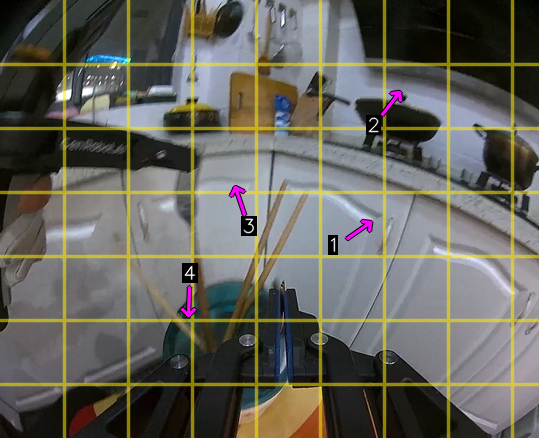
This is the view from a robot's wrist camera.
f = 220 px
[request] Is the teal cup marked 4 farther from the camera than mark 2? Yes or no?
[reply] no
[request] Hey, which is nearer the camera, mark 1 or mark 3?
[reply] mark 1
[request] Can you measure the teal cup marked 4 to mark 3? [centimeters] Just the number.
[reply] 49.5
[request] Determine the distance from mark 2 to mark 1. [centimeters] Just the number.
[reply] 77.2
